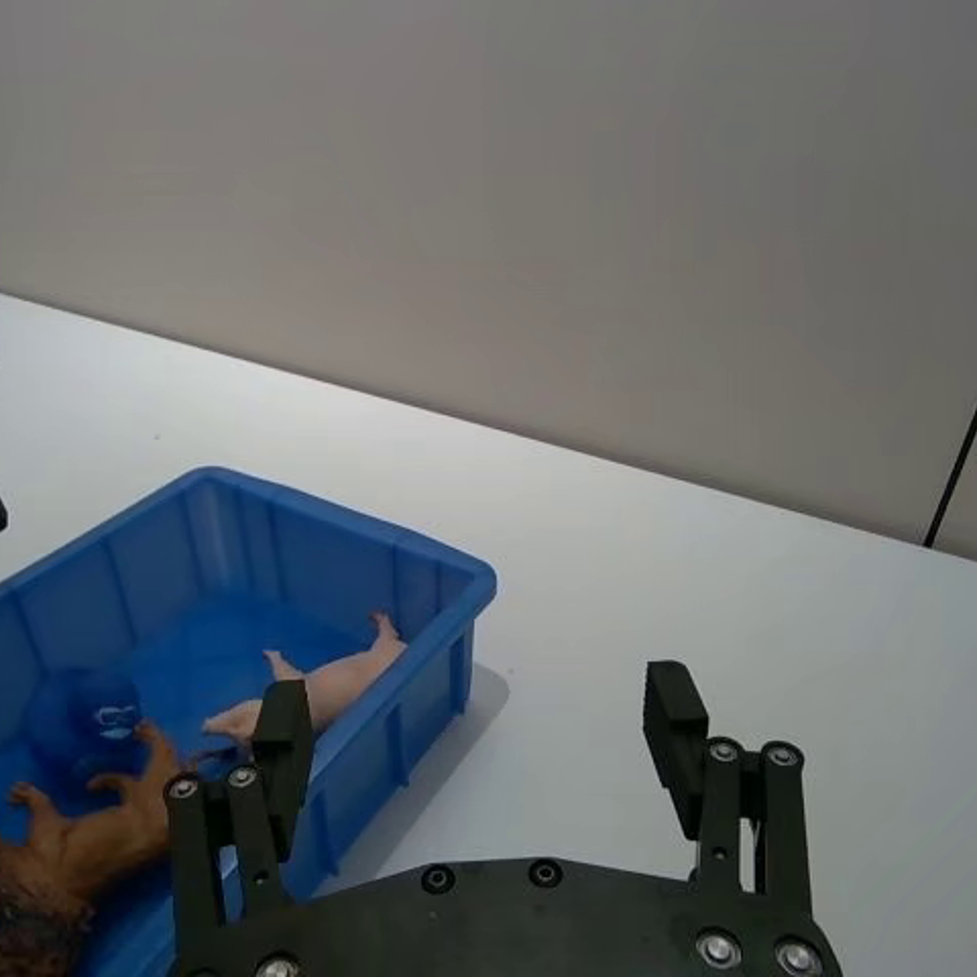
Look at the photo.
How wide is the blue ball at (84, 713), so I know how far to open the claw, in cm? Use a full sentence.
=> For the blue ball at (84, 713), the width is 4.5 centimetres.
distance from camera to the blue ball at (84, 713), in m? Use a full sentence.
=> In this image, the depth of the blue ball at (84, 713) is roughly 0.323 metres.
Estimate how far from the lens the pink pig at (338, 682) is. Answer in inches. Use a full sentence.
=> The depth of the pink pig at (338, 682) is 13.5 inches.
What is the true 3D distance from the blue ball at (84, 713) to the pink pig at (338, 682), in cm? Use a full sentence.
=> From the blue ball at (84, 713) to the pink pig at (338, 682) it is 10.3 centimetres.
